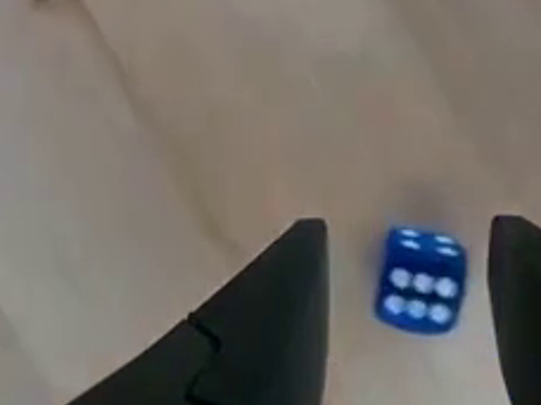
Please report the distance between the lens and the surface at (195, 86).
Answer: 13.5 centimetres
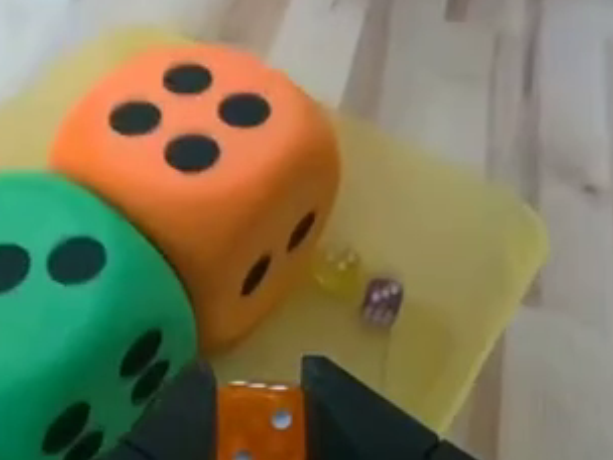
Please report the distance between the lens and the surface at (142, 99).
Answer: 21.3 centimetres
